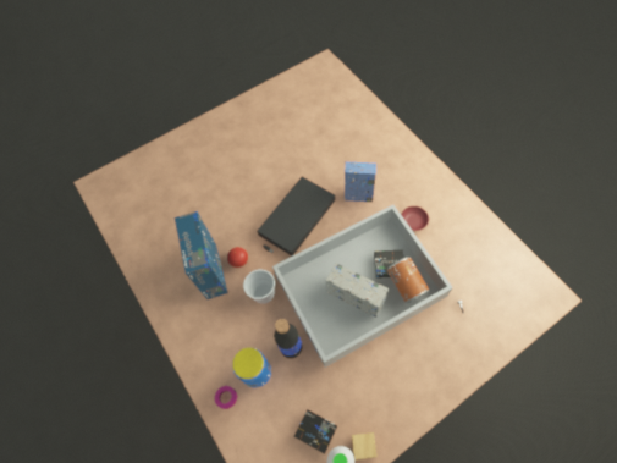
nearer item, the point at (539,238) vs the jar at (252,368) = The jar at (252,368)
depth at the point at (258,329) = 4 feet
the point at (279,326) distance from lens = 4 feet
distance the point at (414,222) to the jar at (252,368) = 2 feet
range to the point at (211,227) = 5 feet
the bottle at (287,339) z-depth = 4 feet
